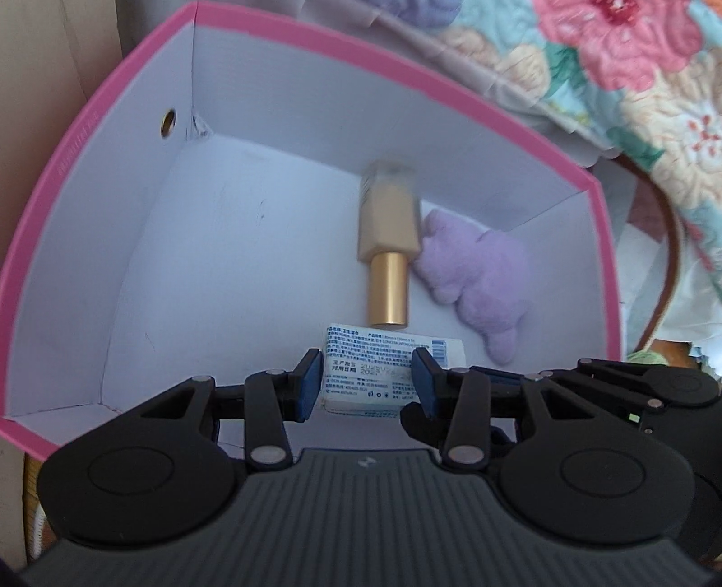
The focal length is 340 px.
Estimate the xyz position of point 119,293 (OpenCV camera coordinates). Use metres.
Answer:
(-0.146, 0.008, 0.162)

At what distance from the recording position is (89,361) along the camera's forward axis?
12.8 centimetres

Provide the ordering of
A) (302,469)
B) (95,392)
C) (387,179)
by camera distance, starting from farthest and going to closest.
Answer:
1. (387,179)
2. (95,392)
3. (302,469)

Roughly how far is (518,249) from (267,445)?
0.767 feet

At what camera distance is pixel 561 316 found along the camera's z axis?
20.6cm

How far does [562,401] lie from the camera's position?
3.09 inches

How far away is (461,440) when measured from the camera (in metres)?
0.064

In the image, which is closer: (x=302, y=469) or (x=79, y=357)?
(x=302, y=469)

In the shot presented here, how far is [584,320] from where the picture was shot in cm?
18.6

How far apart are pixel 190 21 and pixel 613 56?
29.6 cm

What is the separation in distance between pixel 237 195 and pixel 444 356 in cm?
16.1

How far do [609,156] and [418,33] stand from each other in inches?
9.50

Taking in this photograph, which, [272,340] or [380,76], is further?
[272,340]

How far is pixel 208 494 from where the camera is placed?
0.047 metres

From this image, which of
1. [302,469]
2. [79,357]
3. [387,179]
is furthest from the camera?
[387,179]

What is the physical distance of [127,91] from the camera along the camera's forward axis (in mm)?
101

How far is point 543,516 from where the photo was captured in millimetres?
41

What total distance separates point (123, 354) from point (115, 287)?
39 mm

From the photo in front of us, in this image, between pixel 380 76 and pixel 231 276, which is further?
pixel 231 276

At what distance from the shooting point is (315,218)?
22.4 centimetres

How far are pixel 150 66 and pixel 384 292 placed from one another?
179 mm

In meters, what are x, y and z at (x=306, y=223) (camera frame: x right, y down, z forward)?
(-0.039, -0.037, 0.220)

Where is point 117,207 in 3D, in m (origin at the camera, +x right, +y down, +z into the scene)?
(-0.125, -0.036, 0.134)
